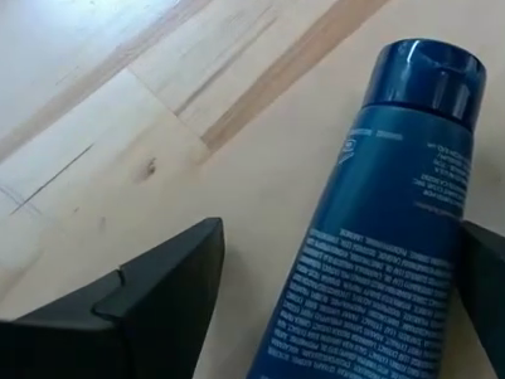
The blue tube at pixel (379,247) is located 1 inch from the end effector's fingertips.
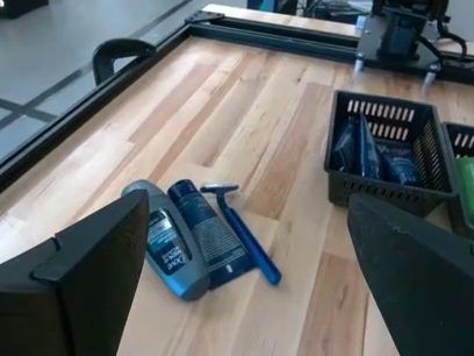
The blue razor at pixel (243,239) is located 9 inches from the end effector's fingertips.
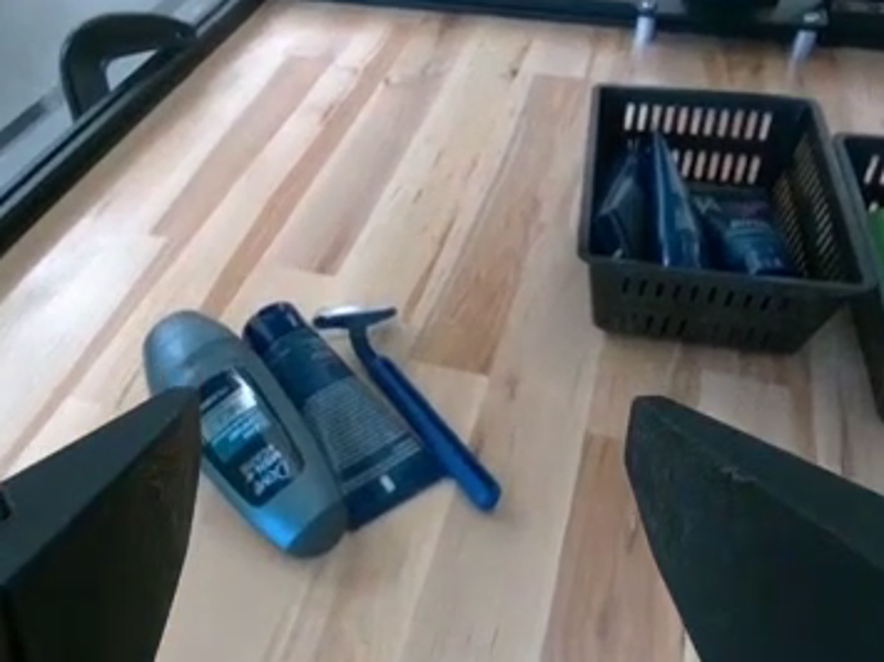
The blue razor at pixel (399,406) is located 9 inches from the end effector's fingertips.
